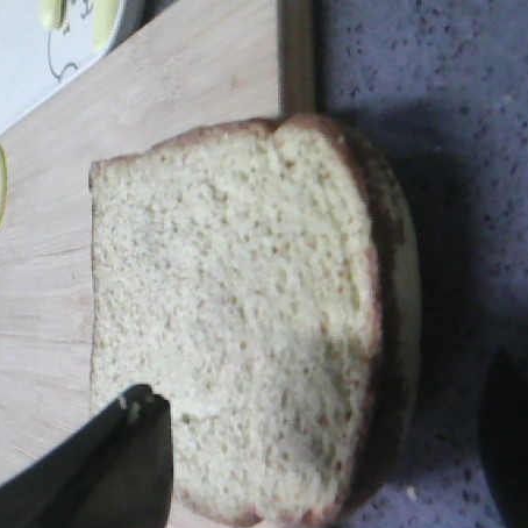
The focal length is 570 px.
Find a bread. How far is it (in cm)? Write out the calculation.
Pixel: (257, 270)
Opposite edges: (254, 120), (256, 521)
Apparent size = sqrt((256 - 254)**2 + (521 - 120)**2) = 401 px
Actual size ~ 10.6 cm
Distance = focal length * actual size / apparent size = 570 * 10.6 / 401 = 15.1 cm
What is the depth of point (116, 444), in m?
0.091
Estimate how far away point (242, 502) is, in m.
0.153
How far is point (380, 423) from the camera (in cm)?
12.9
